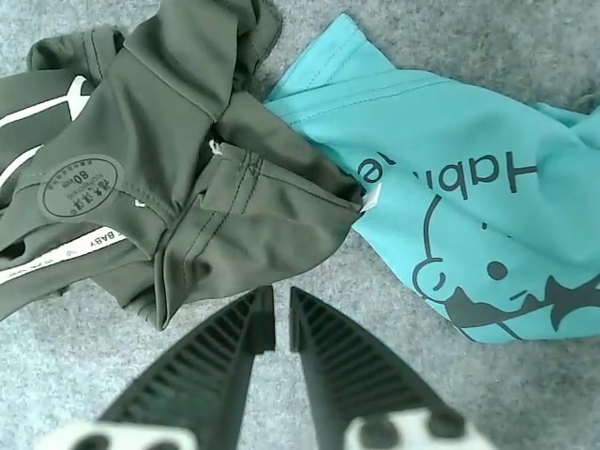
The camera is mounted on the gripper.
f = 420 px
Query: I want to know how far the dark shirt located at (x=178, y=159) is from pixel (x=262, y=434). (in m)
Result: 0.180 meters
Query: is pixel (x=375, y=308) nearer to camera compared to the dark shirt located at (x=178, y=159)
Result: No
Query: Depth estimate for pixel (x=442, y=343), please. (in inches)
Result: 9.8 inches
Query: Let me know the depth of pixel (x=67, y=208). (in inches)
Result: 7.2 inches
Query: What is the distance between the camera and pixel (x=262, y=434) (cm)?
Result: 26.9 centimeters
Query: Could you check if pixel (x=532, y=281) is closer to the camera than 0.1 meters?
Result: No
